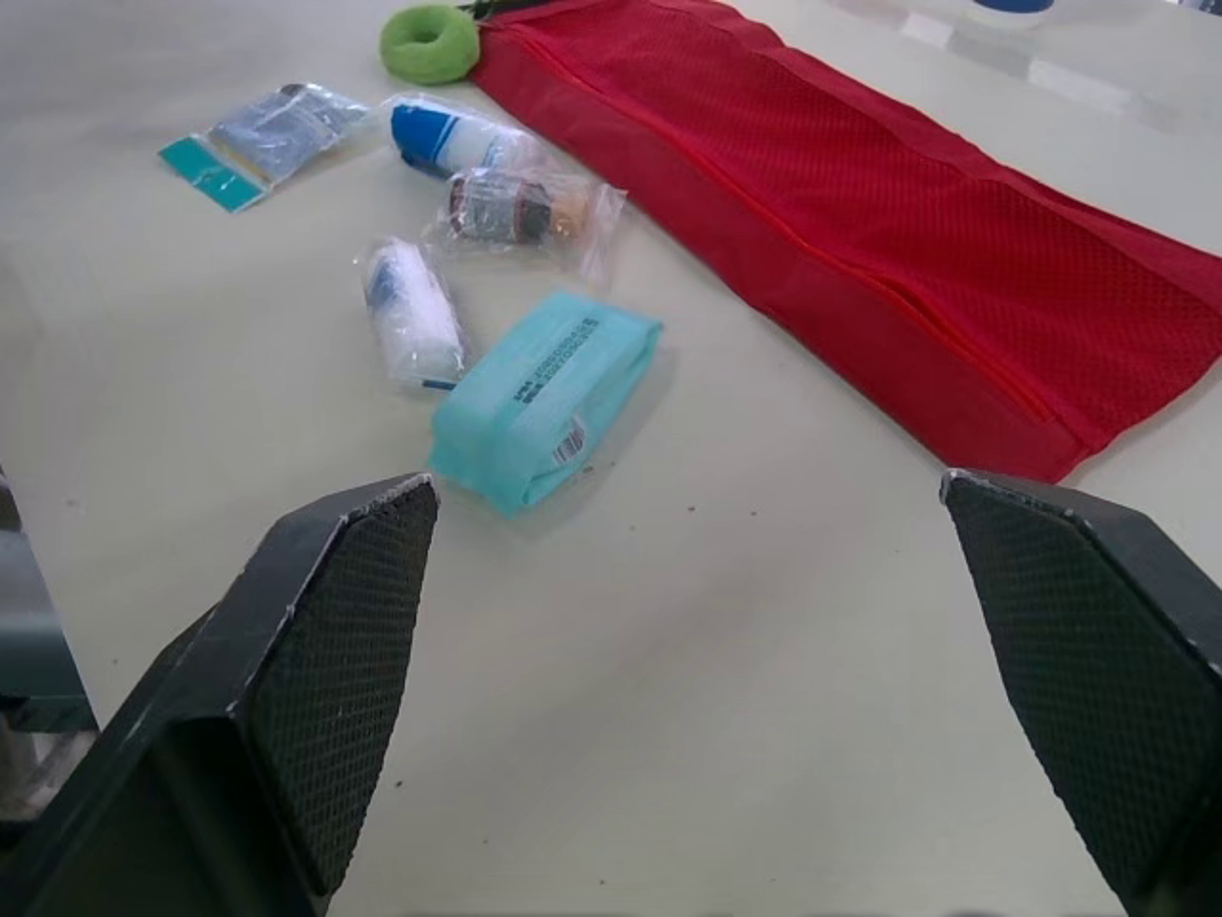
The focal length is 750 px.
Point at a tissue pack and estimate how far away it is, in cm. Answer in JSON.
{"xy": [545, 396], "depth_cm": 25.2}
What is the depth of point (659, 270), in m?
0.343
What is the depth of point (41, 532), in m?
0.246
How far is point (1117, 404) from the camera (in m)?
0.275
